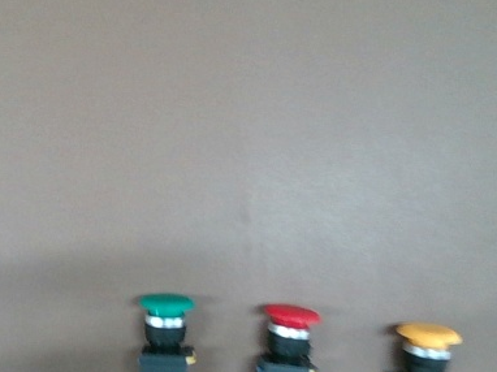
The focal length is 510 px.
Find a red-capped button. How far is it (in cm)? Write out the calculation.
Pixel: (290, 316)
Edge pixels: (265, 311), (319, 322)
Size in pixels = sqrt((319 - 265)^2 + (322 - 311)^2) = 55 px
True size: about 3.6 cm
Depth = focal length * true size / size in pixels = 510 * 3.6 / 55 = 33.4 cm
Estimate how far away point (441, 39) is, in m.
0.363
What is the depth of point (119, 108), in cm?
37.0
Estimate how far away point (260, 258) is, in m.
0.367
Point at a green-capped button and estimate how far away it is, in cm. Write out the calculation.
Pixel: (163, 306)
Edge pixels: (141, 305), (194, 305)
Size in pixels = 194 - 141 = 53 px
True size: about 3.6 cm
Depth = focal length * true size / size in pixels = 510 * 3.6 / 53 = 34.6 cm
